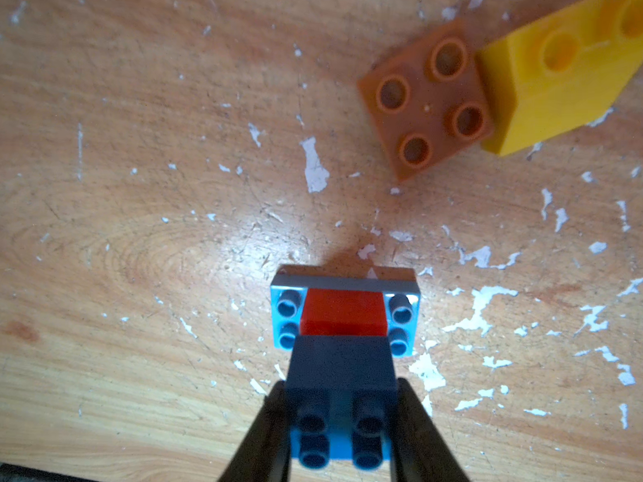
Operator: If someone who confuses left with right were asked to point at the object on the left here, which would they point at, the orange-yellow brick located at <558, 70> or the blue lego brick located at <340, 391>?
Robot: The orange-yellow brick
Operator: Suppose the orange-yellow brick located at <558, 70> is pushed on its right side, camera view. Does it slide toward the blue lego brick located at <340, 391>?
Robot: Yes
